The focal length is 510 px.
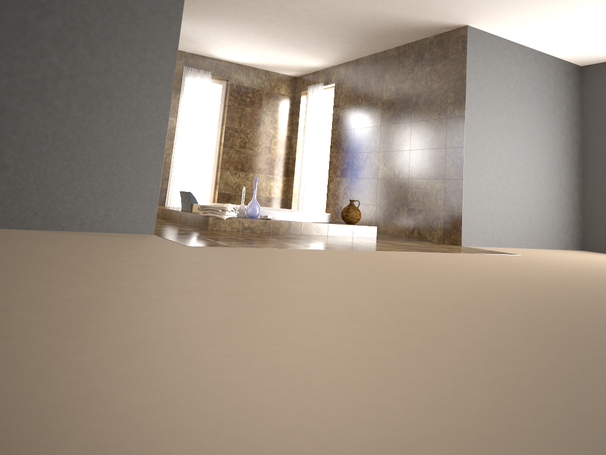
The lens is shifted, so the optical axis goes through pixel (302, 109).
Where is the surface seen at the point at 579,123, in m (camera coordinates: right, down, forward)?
(3.76, 0.19, 6.96)

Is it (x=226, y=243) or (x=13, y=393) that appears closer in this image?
(x=13, y=393)

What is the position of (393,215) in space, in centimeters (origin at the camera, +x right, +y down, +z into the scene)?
(114, 134, 649)

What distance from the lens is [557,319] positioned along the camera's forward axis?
1.83m

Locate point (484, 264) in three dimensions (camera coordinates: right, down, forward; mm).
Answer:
(1302, 1106, 3660)

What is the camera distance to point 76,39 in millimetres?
3660

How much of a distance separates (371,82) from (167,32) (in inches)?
153

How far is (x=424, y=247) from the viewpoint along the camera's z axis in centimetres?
476

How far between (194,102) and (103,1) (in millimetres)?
4339

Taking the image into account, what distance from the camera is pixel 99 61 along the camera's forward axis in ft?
12.2

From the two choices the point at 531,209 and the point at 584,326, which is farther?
the point at 531,209

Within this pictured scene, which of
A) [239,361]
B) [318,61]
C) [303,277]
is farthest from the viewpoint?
[318,61]

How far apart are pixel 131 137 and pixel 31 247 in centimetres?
135

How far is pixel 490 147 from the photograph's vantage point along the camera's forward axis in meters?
5.93

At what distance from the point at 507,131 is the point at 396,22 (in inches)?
73.3

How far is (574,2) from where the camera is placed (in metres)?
5.10

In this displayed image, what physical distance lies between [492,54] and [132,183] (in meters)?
4.40

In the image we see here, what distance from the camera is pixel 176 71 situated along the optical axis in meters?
8.00

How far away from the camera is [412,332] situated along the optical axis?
1.46 meters

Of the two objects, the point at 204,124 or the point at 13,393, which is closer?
the point at 13,393

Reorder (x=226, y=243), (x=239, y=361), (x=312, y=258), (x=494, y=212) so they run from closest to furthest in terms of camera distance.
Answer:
(x=239, y=361), (x=312, y=258), (x=226, y=243), (x=494, y=212)

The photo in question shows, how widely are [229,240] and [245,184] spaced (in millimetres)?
4582

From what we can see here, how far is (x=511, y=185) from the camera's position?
19.9 feet
